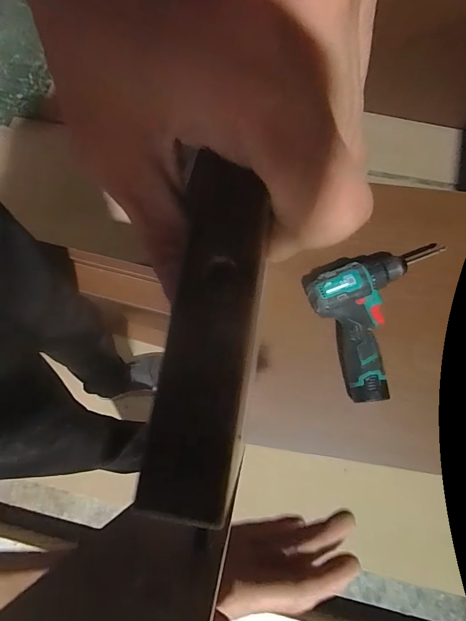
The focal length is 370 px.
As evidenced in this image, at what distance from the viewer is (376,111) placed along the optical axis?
4.405 ft

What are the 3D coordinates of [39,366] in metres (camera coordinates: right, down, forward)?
(-0.220, 0.064, 0.418)

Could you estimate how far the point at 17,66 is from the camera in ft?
4.83

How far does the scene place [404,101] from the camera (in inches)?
50.02

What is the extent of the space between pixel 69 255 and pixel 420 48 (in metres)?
1.15

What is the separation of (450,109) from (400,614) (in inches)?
60.37

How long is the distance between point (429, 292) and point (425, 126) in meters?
1.05

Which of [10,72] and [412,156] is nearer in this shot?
[412,156]

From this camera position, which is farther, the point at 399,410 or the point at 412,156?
the point at 412,156

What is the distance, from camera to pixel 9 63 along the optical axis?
1.48 metres

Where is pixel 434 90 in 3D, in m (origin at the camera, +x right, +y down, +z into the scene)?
(0.651, -0.714, 1.192)

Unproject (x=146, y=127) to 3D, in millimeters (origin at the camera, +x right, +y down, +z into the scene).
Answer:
(-22, -47, 93)

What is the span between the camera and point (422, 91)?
3.978 feet

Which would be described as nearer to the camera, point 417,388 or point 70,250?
point 417,388

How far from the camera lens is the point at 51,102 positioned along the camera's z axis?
55.88 inches

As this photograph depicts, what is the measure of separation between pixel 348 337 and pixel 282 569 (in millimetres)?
354

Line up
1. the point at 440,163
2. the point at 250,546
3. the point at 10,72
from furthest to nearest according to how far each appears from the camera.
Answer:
the point at 10,72 > the point at 440,163 > the point at 250,546

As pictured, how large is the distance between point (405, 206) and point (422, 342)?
236 millimetres

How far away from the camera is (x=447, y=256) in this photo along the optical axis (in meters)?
0.59

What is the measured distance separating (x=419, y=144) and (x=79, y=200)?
1257mm

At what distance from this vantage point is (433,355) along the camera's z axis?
57.1 centimetres

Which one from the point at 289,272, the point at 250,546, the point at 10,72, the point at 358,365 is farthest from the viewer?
the point at 10,72

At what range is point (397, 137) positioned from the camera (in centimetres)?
132.6
